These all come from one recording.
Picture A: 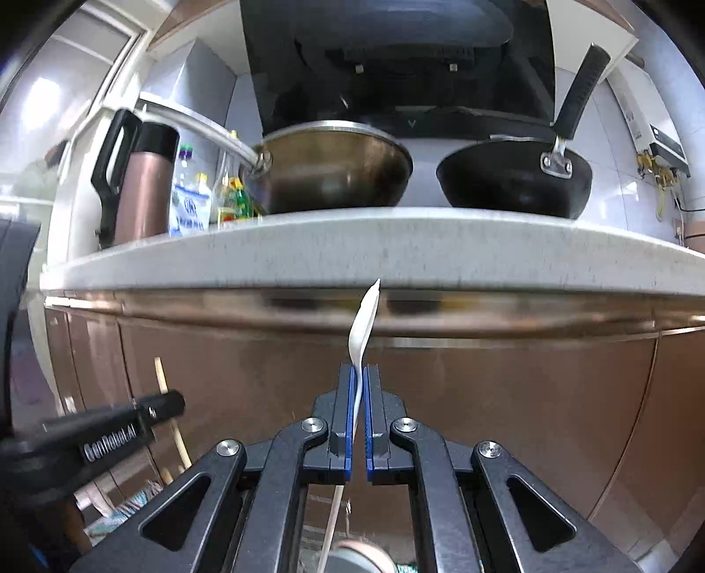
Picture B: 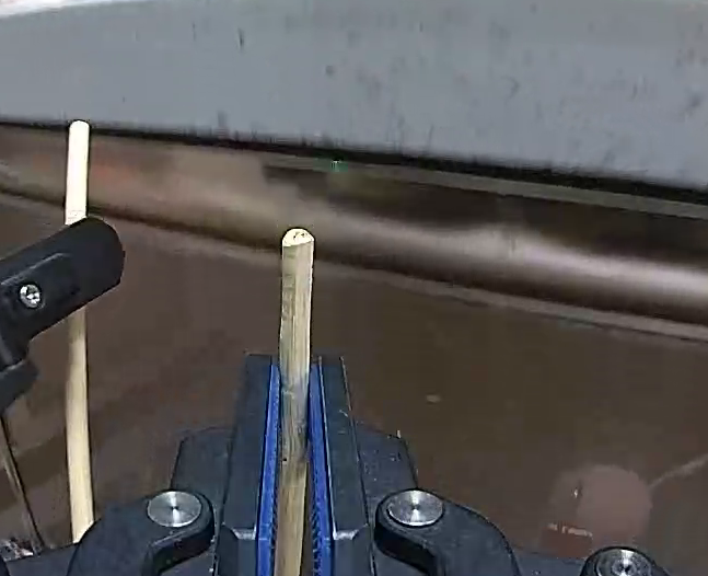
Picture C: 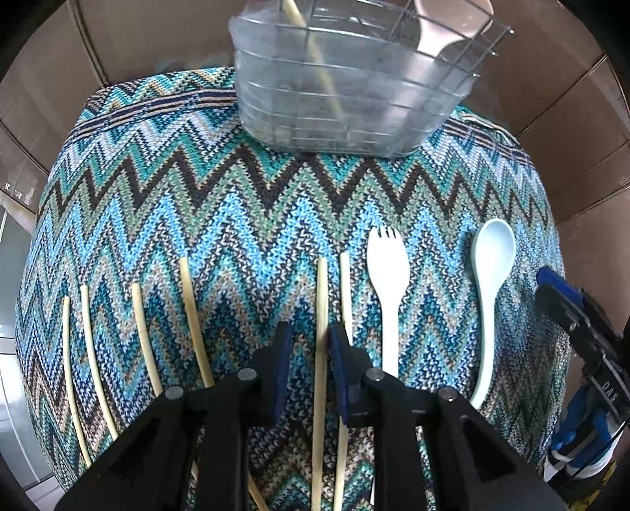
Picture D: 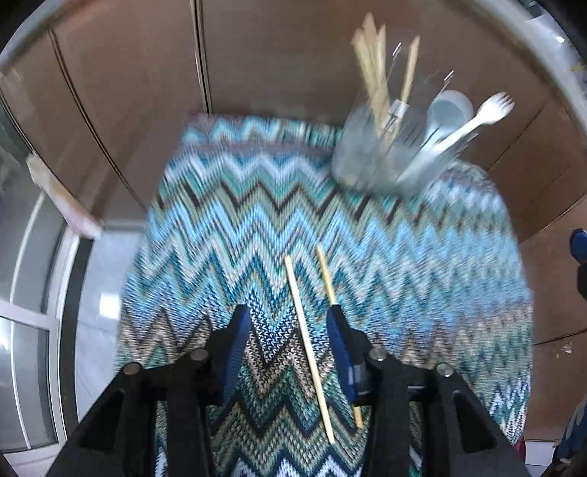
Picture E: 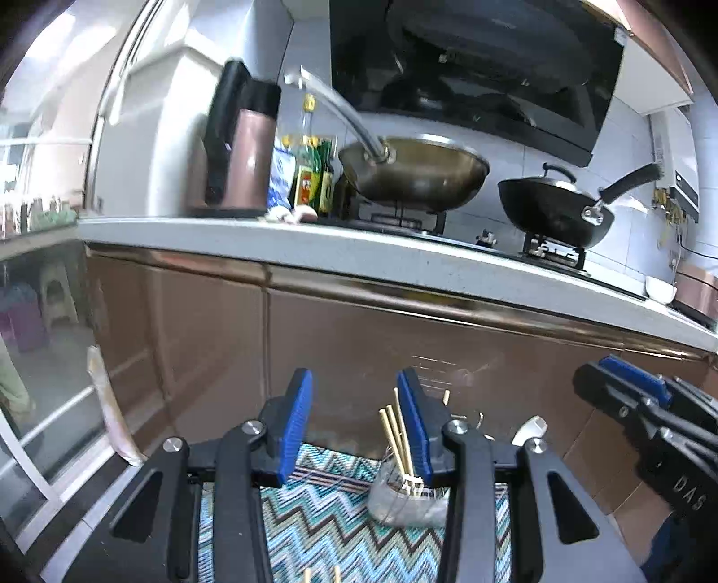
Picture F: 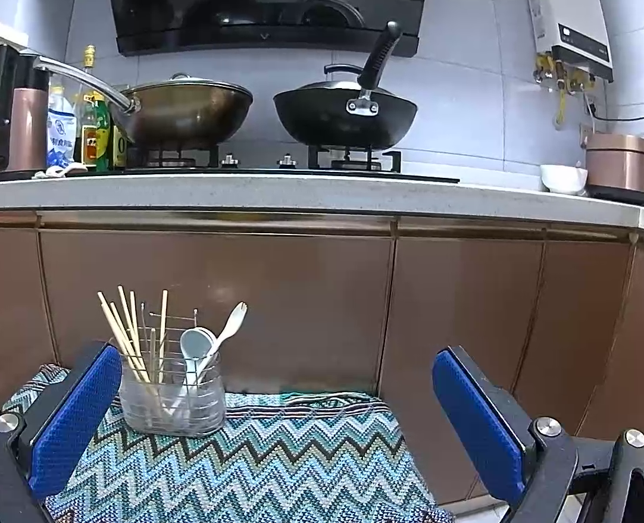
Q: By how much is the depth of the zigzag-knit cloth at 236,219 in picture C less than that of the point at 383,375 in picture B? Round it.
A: 7 centimetres.
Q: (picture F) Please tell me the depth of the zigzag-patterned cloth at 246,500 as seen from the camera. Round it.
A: Approximately 34 centimetres.
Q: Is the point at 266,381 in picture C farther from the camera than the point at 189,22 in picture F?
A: No.
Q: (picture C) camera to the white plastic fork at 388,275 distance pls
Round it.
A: Approximately 14 centimetres.
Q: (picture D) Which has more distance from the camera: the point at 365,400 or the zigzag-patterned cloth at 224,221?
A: The zigzag-patterned cloth at 224,221.
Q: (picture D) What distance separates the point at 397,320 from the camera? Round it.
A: Approximately 21 centimetres.
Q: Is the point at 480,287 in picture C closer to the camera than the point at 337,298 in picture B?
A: Yes.
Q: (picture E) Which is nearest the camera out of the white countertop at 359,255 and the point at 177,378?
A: The white countertop at 359,255.
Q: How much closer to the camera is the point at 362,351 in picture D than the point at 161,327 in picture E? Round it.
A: 33 centimetres.
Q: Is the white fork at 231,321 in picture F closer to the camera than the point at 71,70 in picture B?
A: No.
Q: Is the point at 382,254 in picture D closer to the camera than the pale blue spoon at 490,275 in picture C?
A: No.
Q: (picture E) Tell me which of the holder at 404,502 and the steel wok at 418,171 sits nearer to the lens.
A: The holder.
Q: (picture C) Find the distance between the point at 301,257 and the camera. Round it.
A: Approximately 13 centimetres.
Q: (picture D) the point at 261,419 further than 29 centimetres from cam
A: No.
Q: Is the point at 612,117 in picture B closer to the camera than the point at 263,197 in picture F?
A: Yes.
